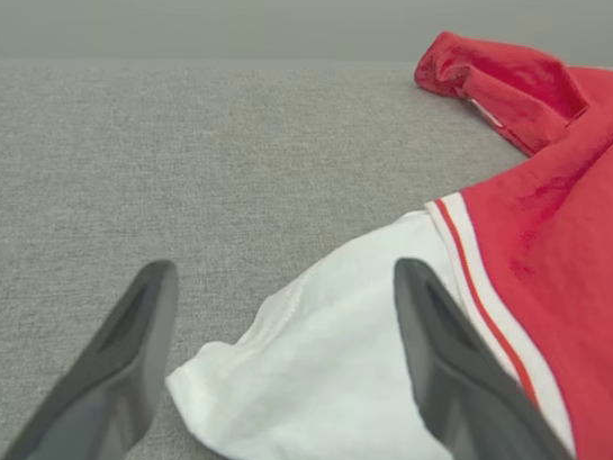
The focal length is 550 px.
(1) What's the z-distance of the sleeve at pixel (332,394) from the camera?
(1) 17.4 cm (2) 83.6 cm (3) 49.6 cm (4) 29.4 cm
Solution: (1) 17.4 cm
(2) How far is the sleeve at pixel (332,394) from the spot at (73,37)?
(1) 54.6 cm (2) 93.4 cm
Solution: (1) 54.6 cm
(3) Farther one, the spot at (548,237) or the spot at (228,21)?
(1) the spot at (228,21) (2) the spot at (548,237)
Solution: (1) the spot at (228,21)
(4) Depth to the spot at (207,457), please.
(1) 7.7 cm (2) 35.4 cm (3) 16.6 cm
Solution: (3) 16.6 cm
(5) What's the range from the camera to the spot at (73,317)?
(1) 34.6 cm (2) 19.4 cm
Solution: (2) 19.4 cm
